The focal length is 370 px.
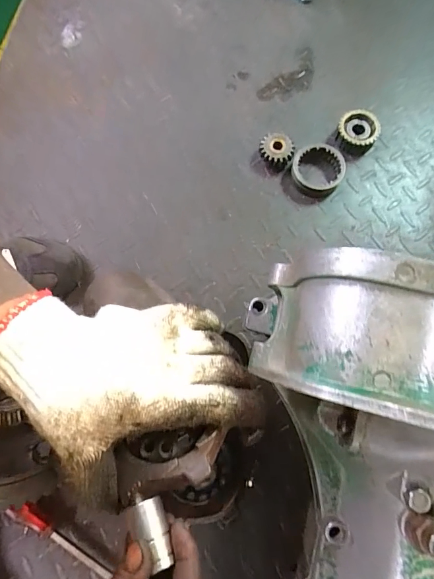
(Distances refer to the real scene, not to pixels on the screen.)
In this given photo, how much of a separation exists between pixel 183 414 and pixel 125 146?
42.2 cm

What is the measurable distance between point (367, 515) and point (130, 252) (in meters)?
0.39

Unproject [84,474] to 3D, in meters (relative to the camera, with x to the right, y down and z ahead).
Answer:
(-0.087, 0.121, 0.241)

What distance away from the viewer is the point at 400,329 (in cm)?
19.2

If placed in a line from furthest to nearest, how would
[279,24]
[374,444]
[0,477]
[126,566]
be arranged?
[279,24], [0,477], [374,444], [126,566]

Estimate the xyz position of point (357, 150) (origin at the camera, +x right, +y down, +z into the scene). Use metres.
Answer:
(0.199, -0.196, 0.519)

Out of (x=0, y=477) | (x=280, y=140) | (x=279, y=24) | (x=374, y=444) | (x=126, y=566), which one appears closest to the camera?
(x=126, y=566)

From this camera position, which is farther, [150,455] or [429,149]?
[429,149]

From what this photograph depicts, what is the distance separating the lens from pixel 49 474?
314 mm

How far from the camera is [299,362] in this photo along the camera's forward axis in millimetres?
212

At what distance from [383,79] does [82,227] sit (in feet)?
1.62

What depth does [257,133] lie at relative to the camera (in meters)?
0.53

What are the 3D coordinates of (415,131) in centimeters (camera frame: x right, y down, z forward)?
(28.7, -22.9, 53.3)

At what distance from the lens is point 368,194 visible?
50.4cm

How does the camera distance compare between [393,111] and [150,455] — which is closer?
[150,455]

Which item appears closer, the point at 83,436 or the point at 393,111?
the point at 83,436

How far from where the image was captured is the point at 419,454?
0.729 feet

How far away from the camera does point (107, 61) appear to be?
56.7cm

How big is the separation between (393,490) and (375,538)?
0.125ft

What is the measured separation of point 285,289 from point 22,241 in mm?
358

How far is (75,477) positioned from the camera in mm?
241

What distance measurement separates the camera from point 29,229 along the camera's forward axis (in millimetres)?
498

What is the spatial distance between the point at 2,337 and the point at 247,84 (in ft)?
1.60
